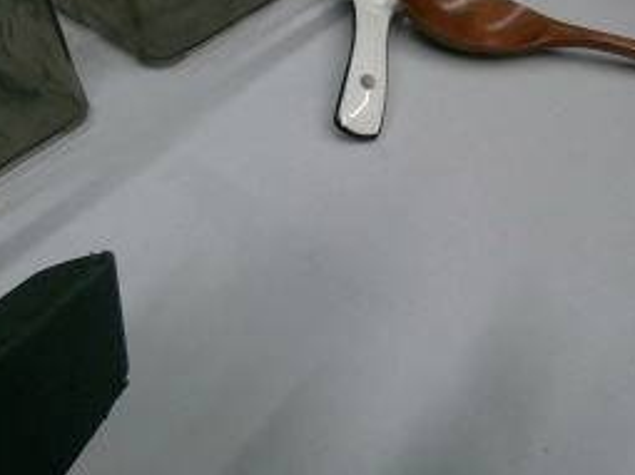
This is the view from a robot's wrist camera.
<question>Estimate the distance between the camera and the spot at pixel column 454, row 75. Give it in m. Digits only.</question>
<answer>0.216</answer>
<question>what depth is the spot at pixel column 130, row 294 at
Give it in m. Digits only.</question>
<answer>0.153</answer>
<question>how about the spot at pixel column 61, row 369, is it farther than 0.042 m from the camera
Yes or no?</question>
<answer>yes</answer>
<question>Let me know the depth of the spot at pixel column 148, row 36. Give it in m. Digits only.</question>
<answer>0.200</answer>
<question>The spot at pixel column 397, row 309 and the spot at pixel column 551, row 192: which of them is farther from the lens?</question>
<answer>spot at pixel column 551, row 192</answer>
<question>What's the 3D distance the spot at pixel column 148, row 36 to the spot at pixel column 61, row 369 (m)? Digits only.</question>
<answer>0.159</answer>
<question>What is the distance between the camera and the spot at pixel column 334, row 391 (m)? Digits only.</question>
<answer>0.138</answer>
